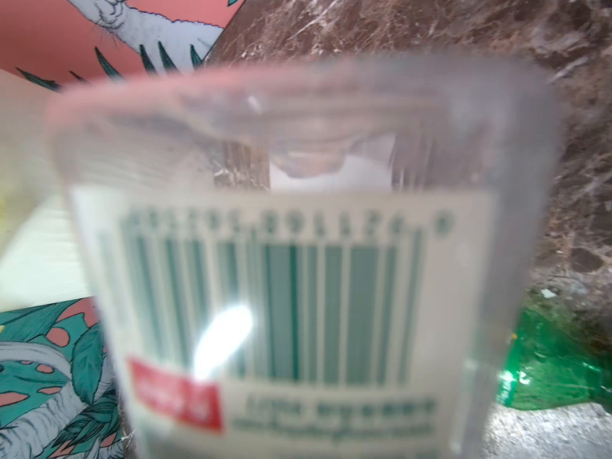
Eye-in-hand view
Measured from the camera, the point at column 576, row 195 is 0.181 meters away.
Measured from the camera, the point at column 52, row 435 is 0.515 meters away.
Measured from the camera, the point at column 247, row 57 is 0.385 meters away.
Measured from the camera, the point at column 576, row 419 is 0.173 meters away.
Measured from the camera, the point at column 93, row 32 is 0.402 meters away.
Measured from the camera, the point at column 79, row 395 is 0.571 meters away.
